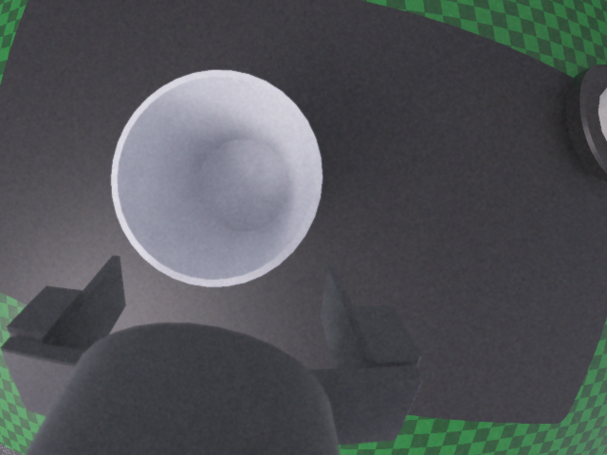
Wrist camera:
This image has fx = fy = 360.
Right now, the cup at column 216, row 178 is 10.3 cm from the gripper tips.
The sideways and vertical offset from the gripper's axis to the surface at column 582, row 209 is 25.4 cm right and 1.5 cm up.
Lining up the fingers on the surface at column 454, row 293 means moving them 14.2 cm right and 4.4 cm down.
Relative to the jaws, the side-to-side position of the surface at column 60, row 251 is 13.6 cm left.
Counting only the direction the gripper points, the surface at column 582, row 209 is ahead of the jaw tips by 6.5 cm.
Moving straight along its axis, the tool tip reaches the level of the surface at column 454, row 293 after 6.5 cm.
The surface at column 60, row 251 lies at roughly 24.5 cm from the camera.
